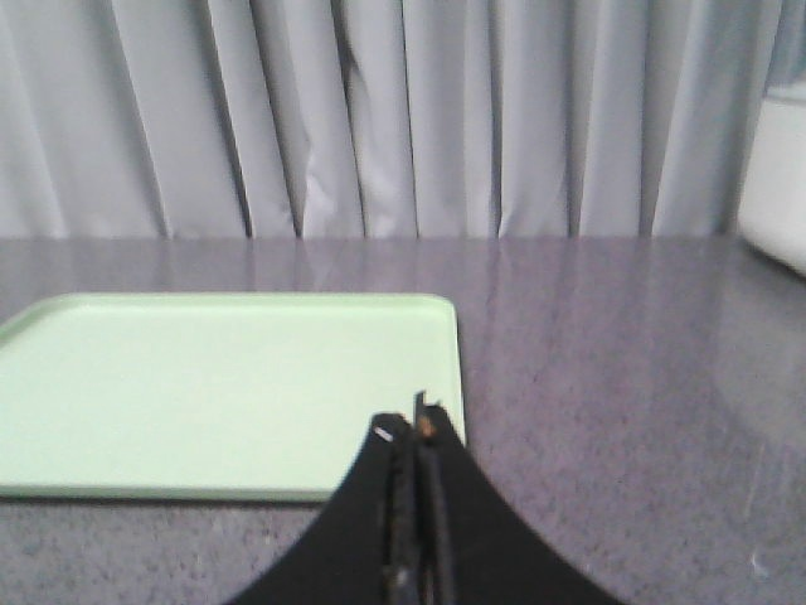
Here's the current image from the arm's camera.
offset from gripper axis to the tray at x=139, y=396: 18.5 cm left and 15.1 cm down
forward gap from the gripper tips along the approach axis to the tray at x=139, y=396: 27.9 cm
